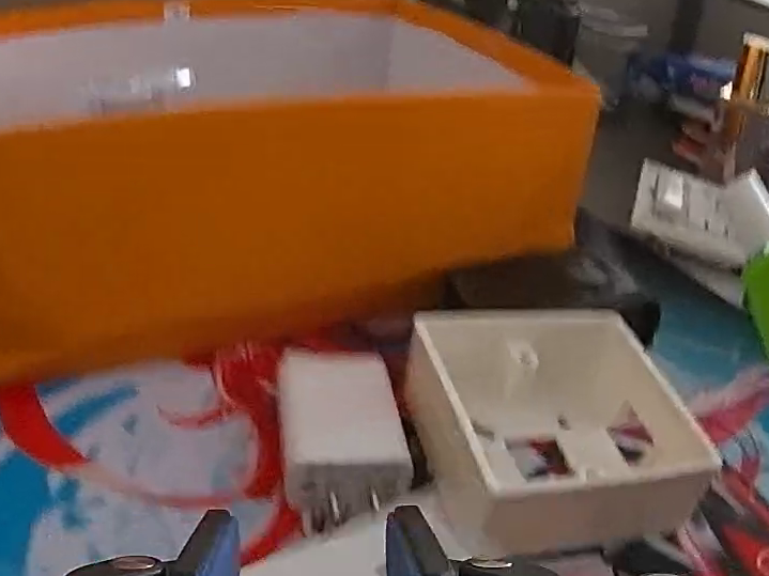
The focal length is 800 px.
When sorting by increasing size, is it an error if the white charger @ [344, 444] comes earlier than the orange box @ [148, 177]?
A. yes
B. no
B.
Claim one says the white charger is the smaller object; claim two says the orange box @ [148, 177] is the smaller object. Which is right, claim two or claim one?
A. claim one
B. claim two
A.
